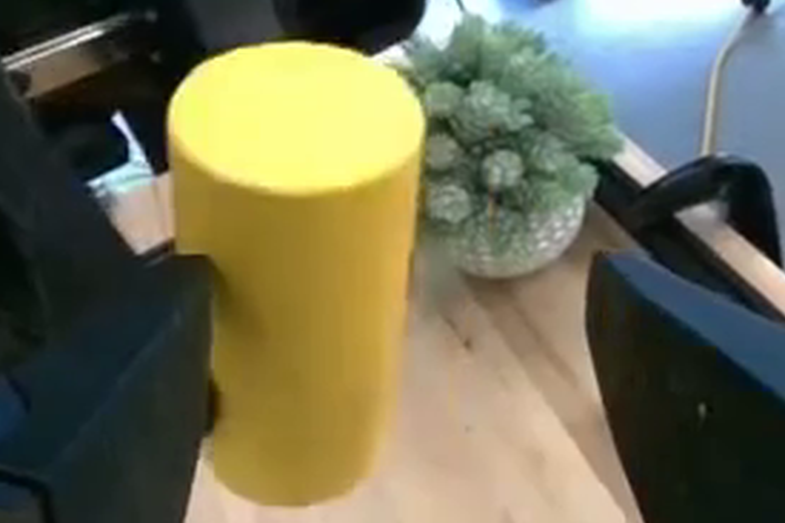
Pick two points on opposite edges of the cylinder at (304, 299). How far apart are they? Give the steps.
True size ≈ 6.5 cm
Endpoints: (291, 41), (316, 503)
Size in pixels = √((316 - 291)² + (503 - 41)²) = 463 px
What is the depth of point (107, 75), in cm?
19.8
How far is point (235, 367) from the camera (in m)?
0.12
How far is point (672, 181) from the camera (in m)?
0.52
